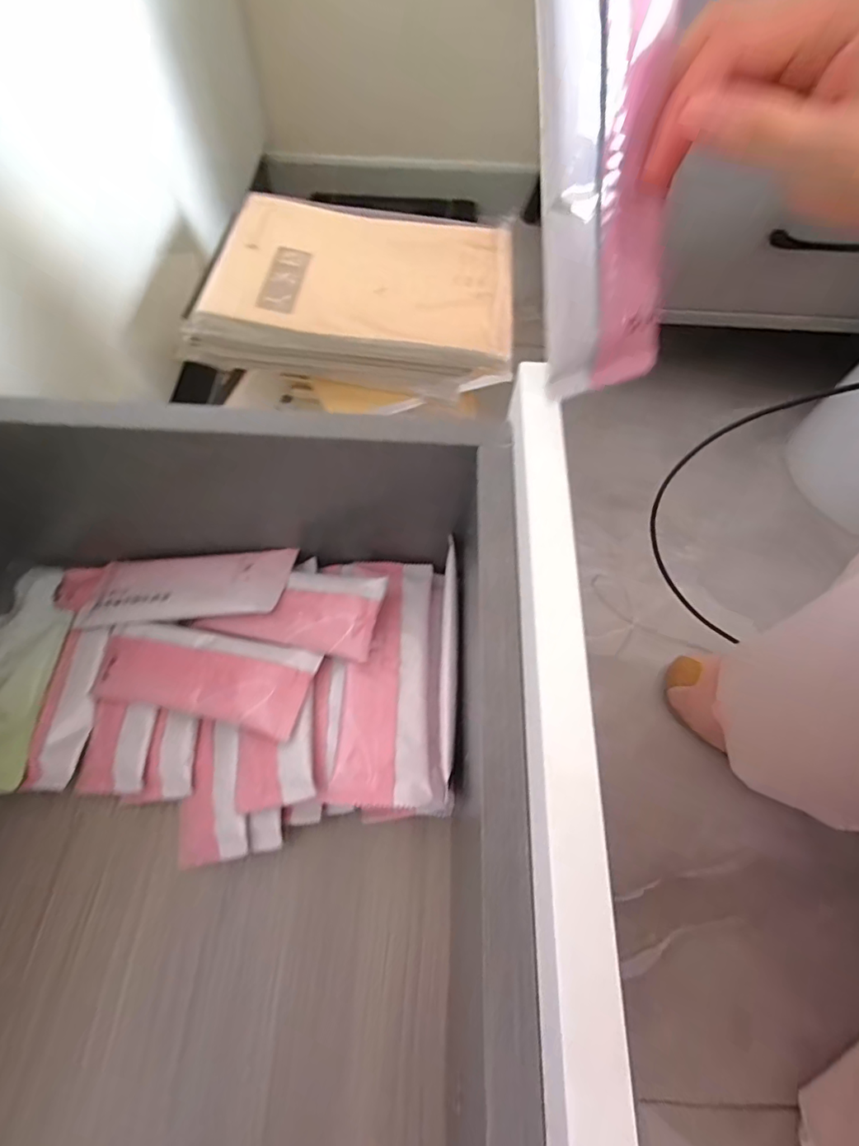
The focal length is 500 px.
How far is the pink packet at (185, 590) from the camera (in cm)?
35.5
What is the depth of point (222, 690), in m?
0.32
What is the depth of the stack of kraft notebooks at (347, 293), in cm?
46.5
